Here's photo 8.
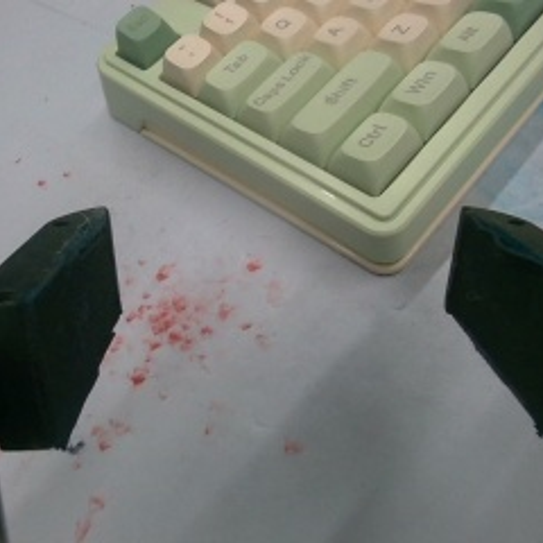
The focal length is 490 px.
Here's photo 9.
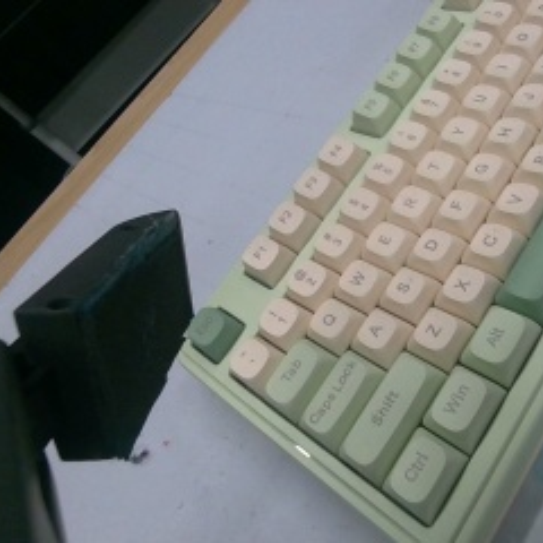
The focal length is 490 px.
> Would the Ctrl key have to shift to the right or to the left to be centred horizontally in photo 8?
Left.
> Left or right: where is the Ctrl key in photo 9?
Right.
